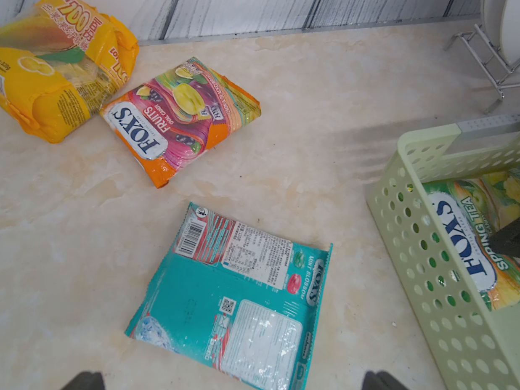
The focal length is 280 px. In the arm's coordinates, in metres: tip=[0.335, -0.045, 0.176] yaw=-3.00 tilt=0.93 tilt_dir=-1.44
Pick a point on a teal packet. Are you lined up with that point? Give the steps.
Teal packet: pixel (230, 306)
Going straight down, the gripper lands at: (220, 374)
Offset right in the image ≈ 0.008 m
Offset up in the image ≈ 0.050 m
Image right, in the arm's axes = (cos(yaw), sin(yaw)) = (cos(-3.00), sin(-3.00)) = (-0.990, -0.141)
Image up, in the arm's axes = (-sin(yaw), cos(yaw)) = (0.141, -0.990)
Move = offset right * image right + offset up * image up = 0.008 * (-0.990, -0.141) + 0.050 * (0.141, -0.990) = (-0.001, -0.051) m
New position = tip + move = (0.335, -0.045) + (-0.001, -0.051) = (0.334, -0.096) m
Distance to move = sqrt((-0.001)^2 + (-0.051)^2) = 0.051 m
Lined up (within 0.02 m)? 0.051 >= 0.02, so no
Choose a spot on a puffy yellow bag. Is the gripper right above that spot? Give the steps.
Puffy yellow bag: pixel (51, 65)
Going straight down, the gripper lands at: (220, 374)
Offset right in the image ≈ -0.193 m
Offset up in the image ≈ 0.290 m
Image right, in the arm's axes = (cos(yaw), sin(yaw)) = (cos(-3.00), sin(-3.00)) = (-0.990, -0.141)
Image up, in the arm's axes = (-sin(yaw), cos(yaw)) = (0.141, -0.990)
Move = offset right * image right + offset up * image up = -0.193 * (-0.990, -0.141) + 0.290 * (0.141, -0.990) = (0.232, -0.260) m
New position = tip + move = (0.335, -0.045) + (0.232, -0.260) = (0.567, -0.305) m
Distance to move = sqrt(0.232^2 + (-0.260)^2) = 0.348 m
Lined up (within 0.02 m)? 0.348 >= 0.02, so no
